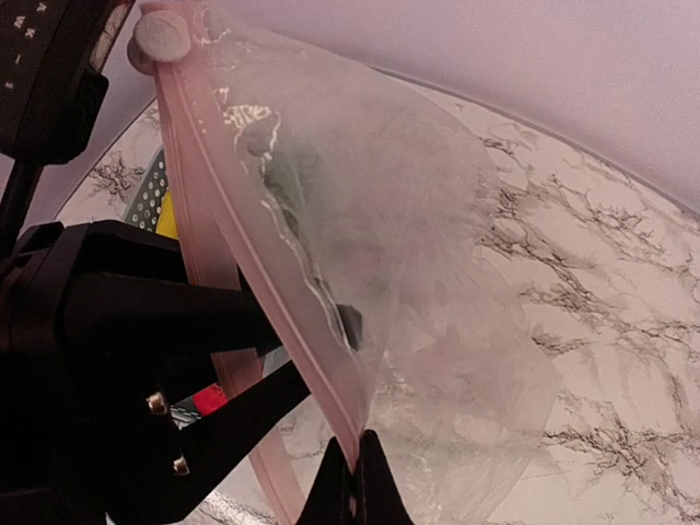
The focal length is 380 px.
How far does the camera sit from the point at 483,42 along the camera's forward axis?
17.03 inches

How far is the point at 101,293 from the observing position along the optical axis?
0.201 ft

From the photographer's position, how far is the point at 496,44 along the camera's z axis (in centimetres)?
42.6

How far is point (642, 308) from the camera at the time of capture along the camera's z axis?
35.4 centimetres

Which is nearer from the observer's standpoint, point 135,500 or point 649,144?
point 135,500

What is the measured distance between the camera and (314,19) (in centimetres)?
54.0

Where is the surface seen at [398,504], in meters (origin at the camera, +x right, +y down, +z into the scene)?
(0.011, 0.048, 0.062)

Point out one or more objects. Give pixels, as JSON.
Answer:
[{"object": "clear crinkly plastic bag", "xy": [438, 275]}]

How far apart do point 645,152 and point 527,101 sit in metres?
0.197

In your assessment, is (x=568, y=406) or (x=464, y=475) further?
(x=568, y=406)

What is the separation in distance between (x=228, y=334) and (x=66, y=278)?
1.52 inches

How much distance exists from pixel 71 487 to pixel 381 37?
2.020 feet

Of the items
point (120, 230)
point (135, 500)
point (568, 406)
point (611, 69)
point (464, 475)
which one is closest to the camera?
point (135, 500)

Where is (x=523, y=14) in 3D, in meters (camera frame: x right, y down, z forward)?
(0.229, -0.307, 0.366)

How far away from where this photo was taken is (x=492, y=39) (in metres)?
0.422

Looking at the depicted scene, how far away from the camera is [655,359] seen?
0.326 m

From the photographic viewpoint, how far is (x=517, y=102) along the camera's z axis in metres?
0.484

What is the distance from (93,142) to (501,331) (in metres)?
0.680
